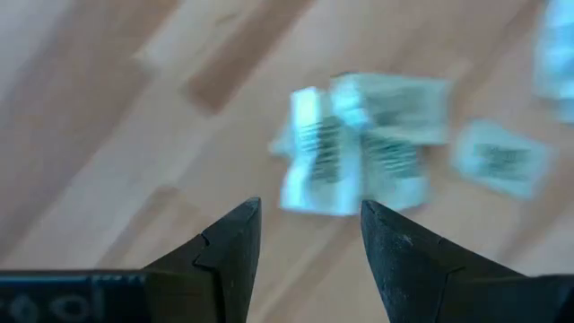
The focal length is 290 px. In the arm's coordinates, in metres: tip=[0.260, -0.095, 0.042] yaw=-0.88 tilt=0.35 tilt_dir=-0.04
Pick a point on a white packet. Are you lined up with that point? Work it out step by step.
White packet: at (500, 160)
Where the gripper would land: (290, 194)
Offset right in the image ≈ 0.133 m
Offset up in the image ≈ 0.015 m
Image right, in the arm's axes = (cos(yaw), sin(yaw)) = (cos(-0.88), sin(-0.88)) = (0.637, -0.771)
Image up, in the arm's axes = (-sin(yaw), cos(yaw)) = (0.771, 0.637)
Move = offset right · image right + offset up · image up = 0.133 · (0.637, -0.771) + 0.015 · (0.771, 0.637) = (0.096, -0.093) m
New position = tip + move = (0.260, -0.095) + (0.096, -0.093) = (0.356, -0.188) m
Distance to move = √(0.096² + (-0.093)²) = 0.134 m
Lined up (within 0.02 m)? 0.134 ≥ 0.02, so no
